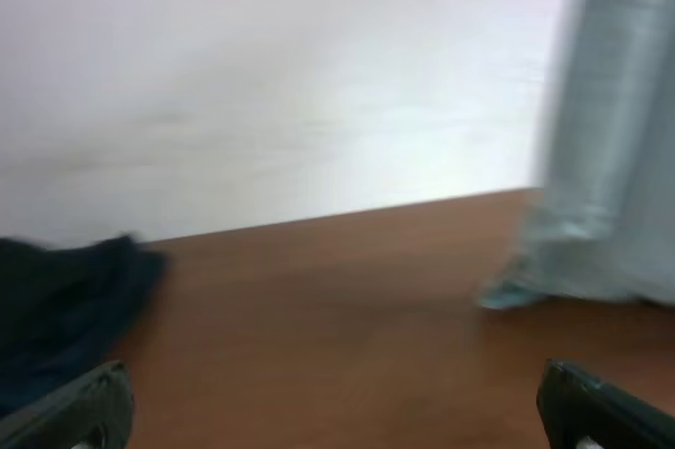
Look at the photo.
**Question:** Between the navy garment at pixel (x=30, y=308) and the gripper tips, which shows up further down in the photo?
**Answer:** the gripper tips

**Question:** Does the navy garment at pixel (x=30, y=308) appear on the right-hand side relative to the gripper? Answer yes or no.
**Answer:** no

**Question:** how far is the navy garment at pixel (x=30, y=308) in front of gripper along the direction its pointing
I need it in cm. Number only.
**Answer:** 24.0

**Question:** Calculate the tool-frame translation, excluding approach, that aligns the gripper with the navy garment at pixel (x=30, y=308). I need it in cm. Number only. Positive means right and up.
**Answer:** [-28.1, -15.6]

